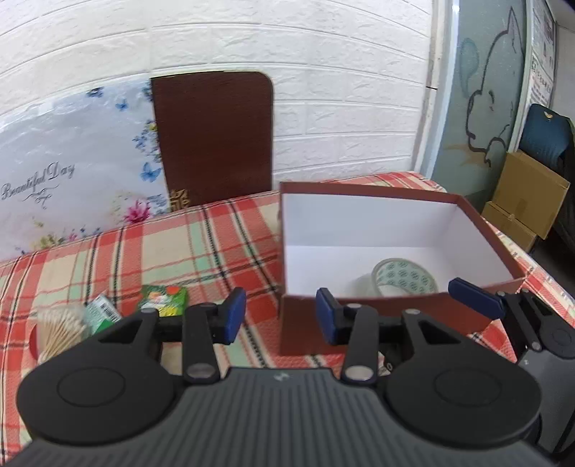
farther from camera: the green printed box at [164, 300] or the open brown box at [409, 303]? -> The green printed box
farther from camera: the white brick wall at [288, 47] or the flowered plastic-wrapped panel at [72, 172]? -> The white brick wall
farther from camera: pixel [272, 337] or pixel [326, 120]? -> Pixel [326, 120]
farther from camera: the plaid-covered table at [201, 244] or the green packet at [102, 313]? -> The plaid-covered table
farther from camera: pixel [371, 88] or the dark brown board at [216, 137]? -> Pixel [371, 88]
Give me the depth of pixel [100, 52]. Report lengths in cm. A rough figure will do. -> 27 cm
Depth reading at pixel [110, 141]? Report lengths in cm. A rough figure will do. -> 34 cm
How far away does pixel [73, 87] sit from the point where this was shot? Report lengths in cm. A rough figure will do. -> 28 cm
